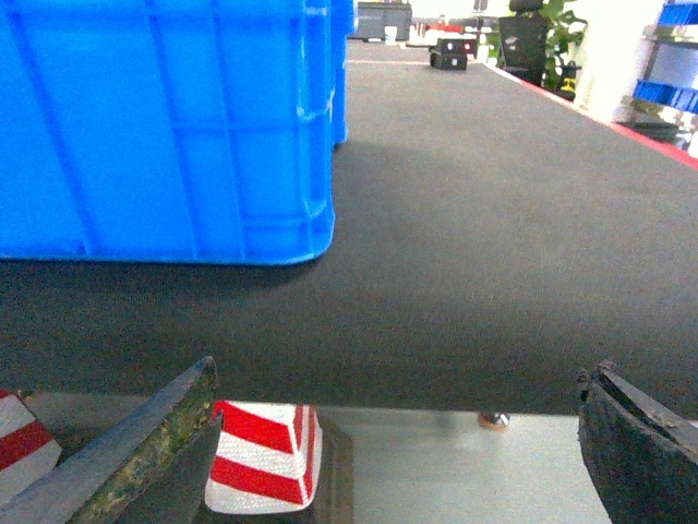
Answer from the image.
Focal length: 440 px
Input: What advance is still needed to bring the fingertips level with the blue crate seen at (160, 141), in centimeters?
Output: 15.1
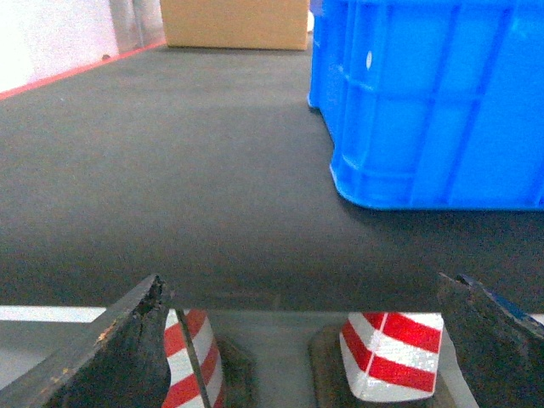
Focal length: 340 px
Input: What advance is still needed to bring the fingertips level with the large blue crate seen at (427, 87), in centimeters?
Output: 14.6
